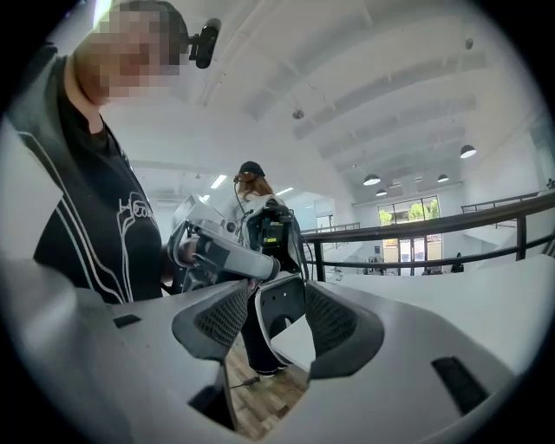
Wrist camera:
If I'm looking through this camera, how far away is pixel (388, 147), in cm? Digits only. 357.3
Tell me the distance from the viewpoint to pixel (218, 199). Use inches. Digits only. 192.4
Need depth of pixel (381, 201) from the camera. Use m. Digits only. 5.776
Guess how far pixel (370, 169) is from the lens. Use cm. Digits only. 495.7
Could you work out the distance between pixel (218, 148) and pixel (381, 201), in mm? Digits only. 7527
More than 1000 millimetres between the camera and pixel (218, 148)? Yes.
